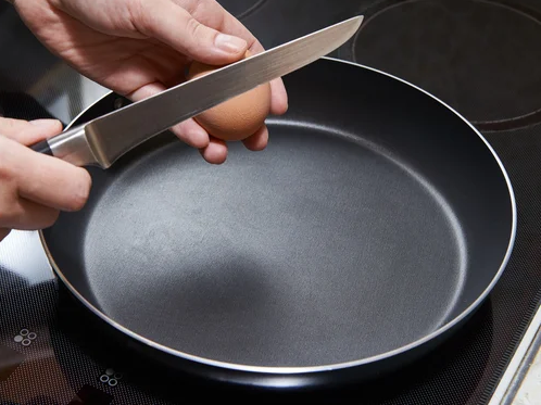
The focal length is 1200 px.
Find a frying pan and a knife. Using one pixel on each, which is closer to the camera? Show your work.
Frying pan: pixel (294, 237), depth ≈ 72.7 cm
Knife: pixel (187, 100), depth ≈ 65.0 cm
Compare the depths: 65.0 < 72.7
Closer: knife
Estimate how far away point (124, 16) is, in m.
0.721
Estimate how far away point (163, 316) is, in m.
0.684
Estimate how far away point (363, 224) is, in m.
0.733
